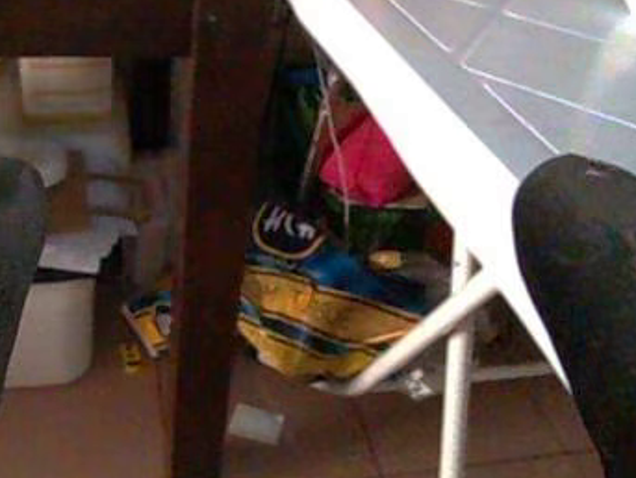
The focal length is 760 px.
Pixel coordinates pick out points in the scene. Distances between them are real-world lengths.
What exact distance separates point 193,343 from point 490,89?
51.2cm

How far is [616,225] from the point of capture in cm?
8.5

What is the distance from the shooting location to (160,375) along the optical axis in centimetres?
110.3

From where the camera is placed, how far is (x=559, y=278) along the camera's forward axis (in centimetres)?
9.3

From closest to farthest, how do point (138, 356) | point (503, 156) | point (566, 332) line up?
point (566, 332) → point (503, 156) → point (138, 356)

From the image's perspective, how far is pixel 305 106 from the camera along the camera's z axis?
111.8 cm

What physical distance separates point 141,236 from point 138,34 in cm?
48.9

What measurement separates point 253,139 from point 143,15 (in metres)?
0.15

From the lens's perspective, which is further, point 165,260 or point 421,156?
point 165,260

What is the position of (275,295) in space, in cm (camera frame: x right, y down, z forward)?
(-5.5, 6.9, 97.5)

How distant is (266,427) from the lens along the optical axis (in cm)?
106.6

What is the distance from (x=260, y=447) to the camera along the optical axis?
3.419 feet

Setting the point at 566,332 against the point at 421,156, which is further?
the point at 421,156

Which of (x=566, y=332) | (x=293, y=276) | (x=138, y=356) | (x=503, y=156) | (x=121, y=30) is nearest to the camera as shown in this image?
(x=566, y=332)

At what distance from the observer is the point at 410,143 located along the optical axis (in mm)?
361

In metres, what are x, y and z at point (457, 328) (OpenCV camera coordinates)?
(0.131, 0.083, 0.747)

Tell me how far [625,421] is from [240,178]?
23.13 inches

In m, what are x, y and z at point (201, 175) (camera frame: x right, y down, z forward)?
(-0.100, -0.056, 0.641)

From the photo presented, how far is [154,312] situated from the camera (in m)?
1.04

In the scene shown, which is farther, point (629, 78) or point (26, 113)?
point (26, 113)

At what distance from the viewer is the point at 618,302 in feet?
0.27

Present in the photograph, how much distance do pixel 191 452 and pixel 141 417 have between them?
0.17m

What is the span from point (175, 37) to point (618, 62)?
0.31 metres
